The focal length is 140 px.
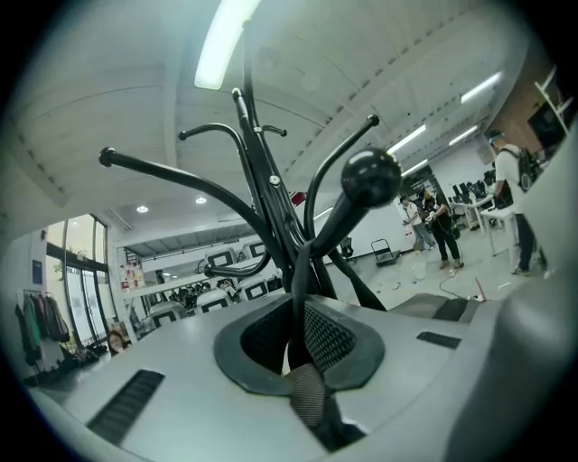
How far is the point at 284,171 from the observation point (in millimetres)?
2492

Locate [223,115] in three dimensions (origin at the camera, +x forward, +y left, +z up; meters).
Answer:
(1.069, 0.695, 1.181)

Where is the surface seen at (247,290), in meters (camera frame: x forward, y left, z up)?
(1.290, 0.441, -0.613)

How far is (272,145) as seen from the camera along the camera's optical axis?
1.759 meters

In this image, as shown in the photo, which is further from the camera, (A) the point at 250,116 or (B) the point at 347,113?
(B) the point at 347,113

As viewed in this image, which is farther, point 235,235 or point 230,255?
point 235,235

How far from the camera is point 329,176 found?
325.0cm

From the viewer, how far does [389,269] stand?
2.988m

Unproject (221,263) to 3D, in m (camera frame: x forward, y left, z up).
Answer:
(1.218, 0.673, -0.328)

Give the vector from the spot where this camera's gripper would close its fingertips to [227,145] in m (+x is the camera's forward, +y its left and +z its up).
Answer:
(1.355, 0.816, 1.125)

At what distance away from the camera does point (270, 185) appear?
0.141m

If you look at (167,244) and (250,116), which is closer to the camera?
(250,116)

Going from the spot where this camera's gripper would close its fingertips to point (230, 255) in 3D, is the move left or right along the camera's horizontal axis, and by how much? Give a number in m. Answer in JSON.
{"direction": "left", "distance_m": 0.607}

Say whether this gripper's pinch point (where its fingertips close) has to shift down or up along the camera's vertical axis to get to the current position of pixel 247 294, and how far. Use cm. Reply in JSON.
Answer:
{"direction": "down", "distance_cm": 59.8}

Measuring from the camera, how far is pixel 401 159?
3.421 meters

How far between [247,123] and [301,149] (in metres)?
2.219

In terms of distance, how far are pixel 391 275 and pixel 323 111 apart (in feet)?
11.219

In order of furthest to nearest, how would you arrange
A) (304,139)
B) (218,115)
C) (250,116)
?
(304,139) → (218,115) → (250,116)

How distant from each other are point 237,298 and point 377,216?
14.619ft

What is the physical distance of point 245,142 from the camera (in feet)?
0.515

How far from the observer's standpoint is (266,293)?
1.373 metres

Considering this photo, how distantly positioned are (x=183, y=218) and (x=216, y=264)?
183.9 cm

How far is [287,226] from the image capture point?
5.19 inches

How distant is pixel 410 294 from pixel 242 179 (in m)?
3.382

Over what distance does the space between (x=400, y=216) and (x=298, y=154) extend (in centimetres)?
363.0

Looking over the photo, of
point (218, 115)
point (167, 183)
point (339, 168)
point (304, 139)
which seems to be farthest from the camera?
point (339, 168)

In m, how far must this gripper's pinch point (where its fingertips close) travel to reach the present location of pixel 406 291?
2.777
